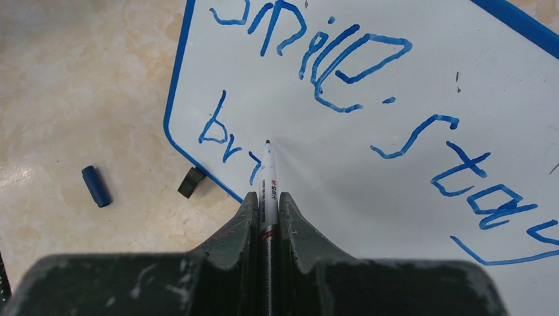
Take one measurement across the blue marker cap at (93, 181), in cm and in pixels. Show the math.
True size ≈ 4.2 cm
Edge pixels: (86, 167), (105, 205)
Apparent size = √((105 − 86)² + (205 − 167)²) = 42 px
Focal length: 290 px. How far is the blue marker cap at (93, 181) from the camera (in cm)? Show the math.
Distance = focal length × true size / apparent size = 290 × 4.2 / 42 = 29.0 cm
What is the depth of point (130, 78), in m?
0.30
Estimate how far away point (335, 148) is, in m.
0.18
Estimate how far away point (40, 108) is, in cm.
29.5
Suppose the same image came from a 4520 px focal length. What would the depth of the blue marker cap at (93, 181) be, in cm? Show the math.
Distance = focal length × true size / apparent size = 4520 × 4.2 / 42 = 452.0 cm
